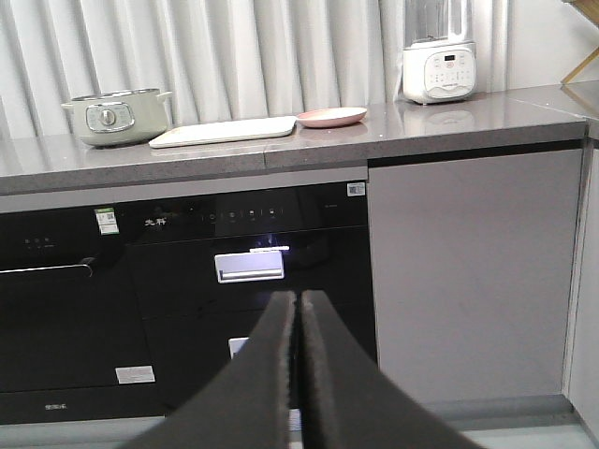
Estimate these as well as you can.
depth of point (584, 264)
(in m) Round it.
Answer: 1.07
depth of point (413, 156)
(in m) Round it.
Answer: 1.03
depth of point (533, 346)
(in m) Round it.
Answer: 1.18
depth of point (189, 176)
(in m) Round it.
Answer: 1.05
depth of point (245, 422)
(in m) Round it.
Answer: 0.06
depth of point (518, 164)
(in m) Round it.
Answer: 1.02
